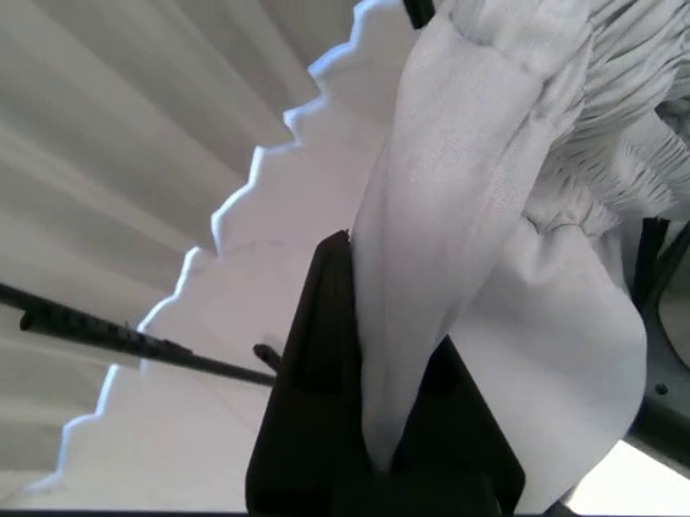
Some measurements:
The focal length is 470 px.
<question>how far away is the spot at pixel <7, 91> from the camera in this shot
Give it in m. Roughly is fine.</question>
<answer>0.87</answer>
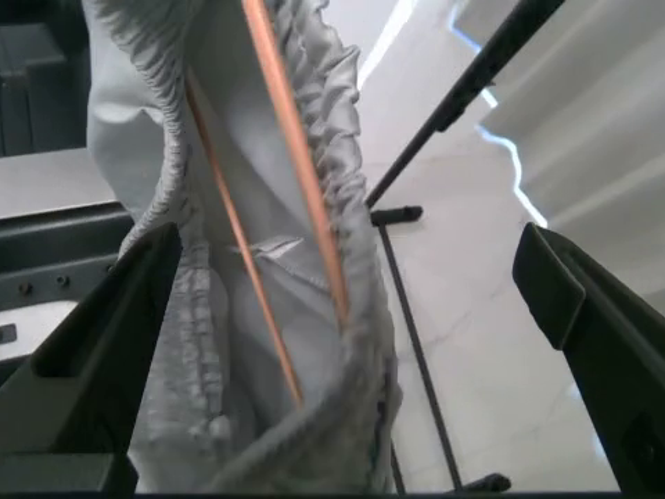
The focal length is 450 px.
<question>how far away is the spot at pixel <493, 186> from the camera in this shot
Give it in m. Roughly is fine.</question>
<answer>1.38</answer>
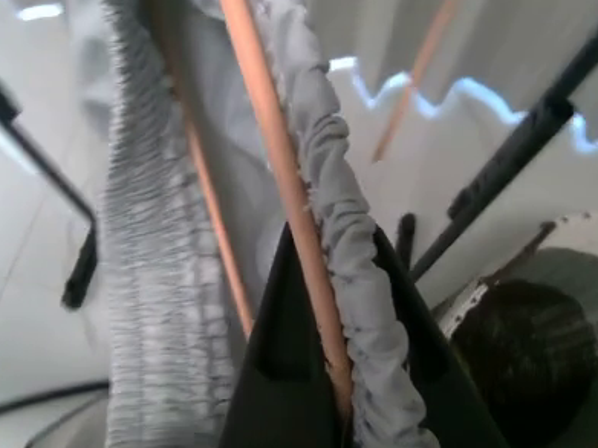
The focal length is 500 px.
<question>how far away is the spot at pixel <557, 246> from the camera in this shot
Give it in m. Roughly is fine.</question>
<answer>0.85</answer>
